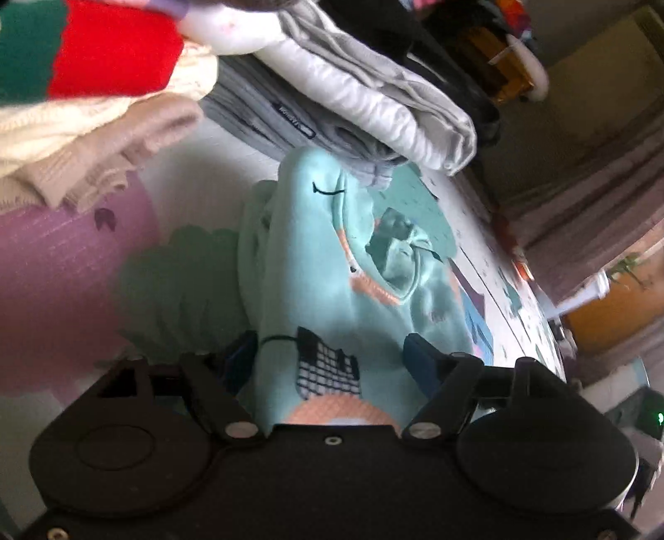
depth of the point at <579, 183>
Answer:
About 72.5 centimetres.
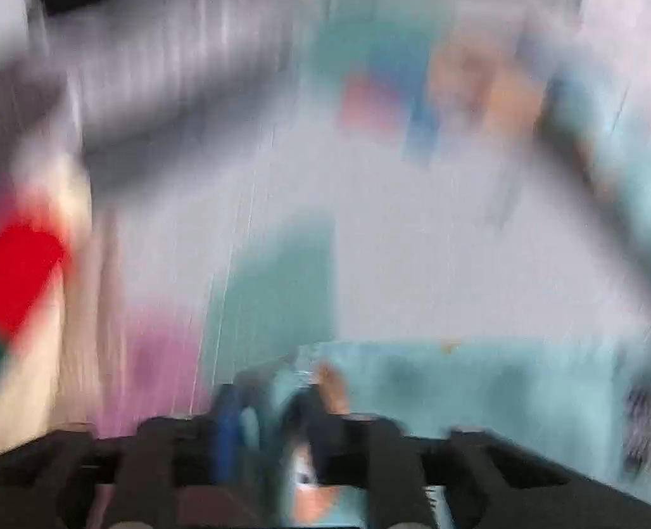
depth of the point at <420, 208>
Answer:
About 29.1 centimetres.
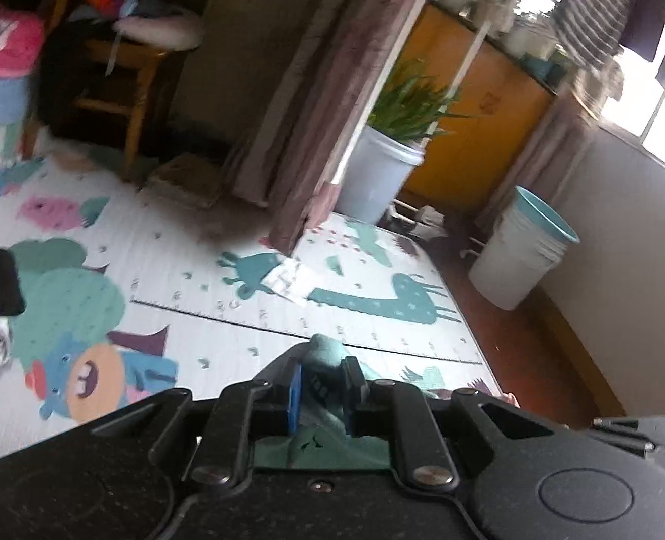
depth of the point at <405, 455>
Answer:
About 6.6 centimetres.
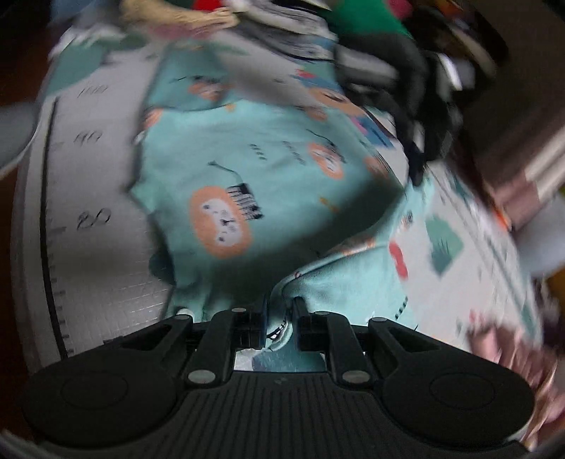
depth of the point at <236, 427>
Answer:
About 4.1 centimetres.
